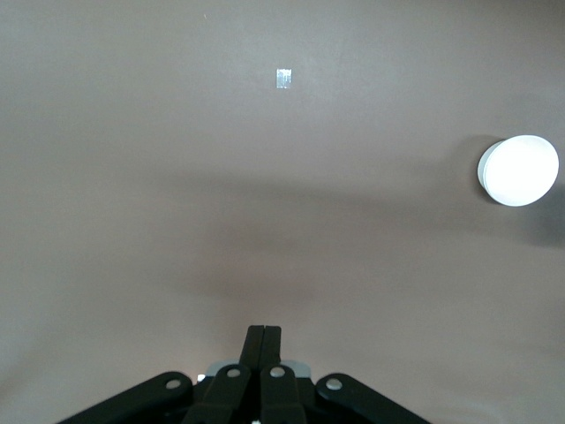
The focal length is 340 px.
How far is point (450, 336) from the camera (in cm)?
70.8
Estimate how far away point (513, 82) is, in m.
0.568
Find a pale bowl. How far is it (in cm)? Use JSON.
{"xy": [518, 171], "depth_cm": 59.0}
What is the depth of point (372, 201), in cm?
63.5
